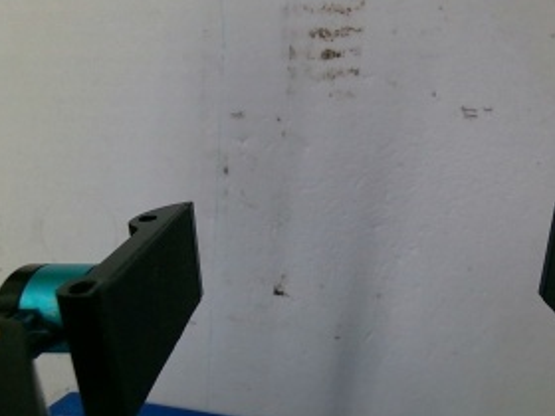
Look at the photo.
How far does the camera sit from pixel (x=211, y=96)? Answer in a sentence.
It's roughly 247 mm from the lens.
how far away is pixel (x=393, y=415) from the camera in this shot
Answer in a sentence.
The camera is 239 mm from pixel (x=393, y=415).
depth from camera for pixel (x=474, y=177)
Tell me briefly.
Somewhere near 218 mm.
Does the gap between the lens and pixel (x=385, y=351) exceed 100 mm?
Yes.
Find out if pixel (x=417, y=407) is farther than 120 mm from the camera
Yes.
If I'm looking through this camera, how far away is pixel (x=129, y=383)? Tell me briefly.
Roughly 78 mm.
Range to pixel (x=504, y=413)? Tell me briefly.
Estimated at 224 mm.
Pixel (x=385, y=351) is how far from pixel (x=211, y=96)? Tell me briefly.
Looks like 174 mm.
